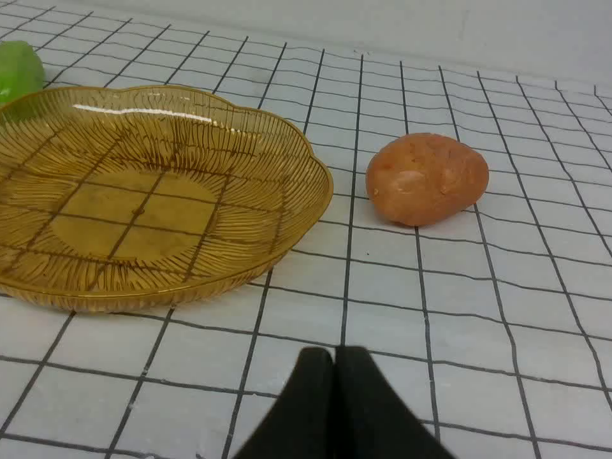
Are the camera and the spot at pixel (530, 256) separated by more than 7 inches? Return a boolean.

true

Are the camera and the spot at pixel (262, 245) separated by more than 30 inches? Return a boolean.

false

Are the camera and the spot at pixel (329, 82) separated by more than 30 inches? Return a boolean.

false

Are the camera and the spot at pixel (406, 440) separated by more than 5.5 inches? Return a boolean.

false

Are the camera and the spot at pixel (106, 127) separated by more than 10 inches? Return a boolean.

true

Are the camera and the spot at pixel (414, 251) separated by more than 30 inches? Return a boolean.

false

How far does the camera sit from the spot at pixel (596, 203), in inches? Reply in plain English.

The spot at pixel (596, 203) sits about 17.6 inches away.

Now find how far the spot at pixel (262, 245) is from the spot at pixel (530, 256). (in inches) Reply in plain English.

My estimate is 7.0 inches.

